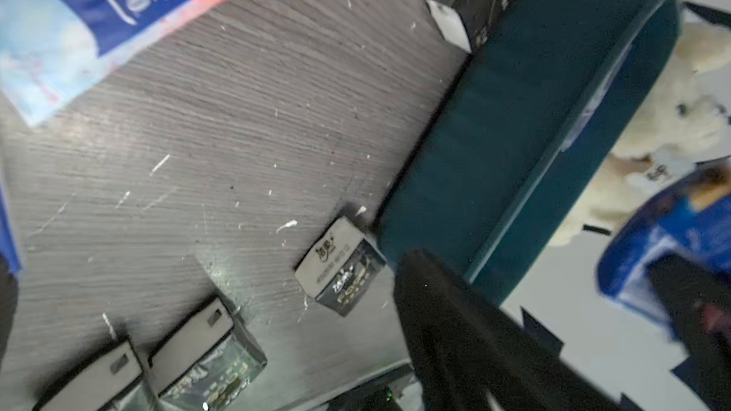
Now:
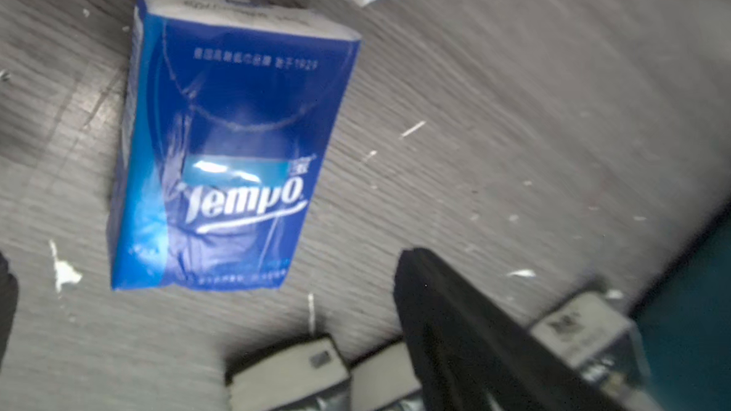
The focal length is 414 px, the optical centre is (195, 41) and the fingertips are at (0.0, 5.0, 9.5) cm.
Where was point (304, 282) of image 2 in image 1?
[94, 308]
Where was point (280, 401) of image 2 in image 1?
out of view
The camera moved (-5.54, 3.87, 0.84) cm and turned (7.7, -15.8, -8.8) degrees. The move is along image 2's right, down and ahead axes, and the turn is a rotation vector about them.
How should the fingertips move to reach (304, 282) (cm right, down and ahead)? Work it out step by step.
Match in image 1: (94, 308)
Lens distortion: small
Corrected for the turn = (94, 308) rotated by (-7.7, 15.8, 8.8) degrees = (160, 369)
Shift in x = 160 - 304 = -144 px
Pixels from centre = 160 - 195 = -35 px
Depth = (focal length * move right - pixels from centre * move ahead) / shift = (414 * (-5.54) - (-35) * 0.84) / (-144) = (-2293.56 - (-29.4)) / (-144) = -2264.16 / (-144) = 15.7 cm
Right of the camera: about 4.1 cm
Down from the camera: about 8.6 cm
Offset = (right, down, depth) - fingertips = (4.1, 8.6, 15.7) - (0.0, 5.0, 9.5) = (4.1, 3.6, 6.2) cm
Would the fingertips close on that exact spot? no
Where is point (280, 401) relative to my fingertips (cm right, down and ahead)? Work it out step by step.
Match in image 1: out of view, so can't triangulate
Estimated depth: about 15.4 cm
Right of the camera: about 3.2 cm
Down from the camera: about 12.6 cm
Offset = (right, down, depth) - fingertips = (3.2, 12.6, 15.4) - (0.0, 5.0, 9.5) = (3.2, 7.6, 5.9) cm
Would the fingertips close on that exact spot? no
